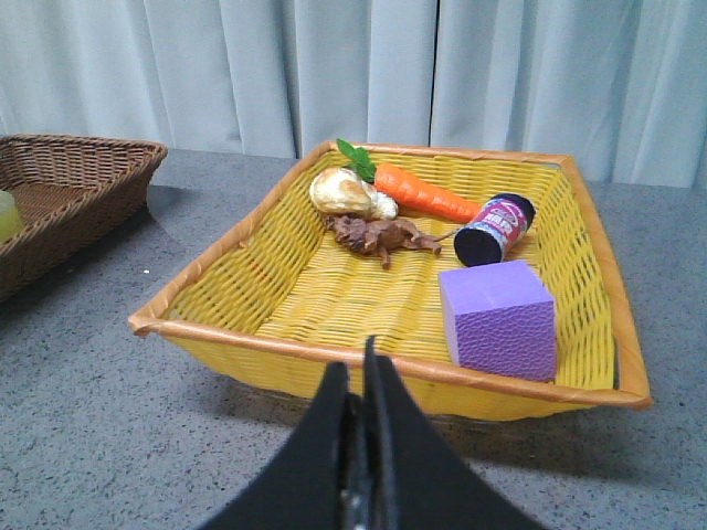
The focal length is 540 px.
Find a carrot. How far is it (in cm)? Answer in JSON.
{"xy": [411, 192], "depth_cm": 58.5}
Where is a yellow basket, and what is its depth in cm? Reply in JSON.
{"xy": [276, 303], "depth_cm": 45.2}
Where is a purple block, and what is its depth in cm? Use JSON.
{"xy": [497, 306], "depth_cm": 32.9}
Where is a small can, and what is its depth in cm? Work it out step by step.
Position in the image: (484, 242)
Edges: (462, 262), (527, 199)
Size in the image = √((527 - 462)² + (262 - 199)²) = 91 px
Real size ≈ 8.8 cm
Distance = focal length · real size / size in the image = 540 · 8.8 / 91 = 52.2 cm
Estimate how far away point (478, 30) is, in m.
0.661
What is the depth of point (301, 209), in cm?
54.4
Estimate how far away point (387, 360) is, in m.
0.113
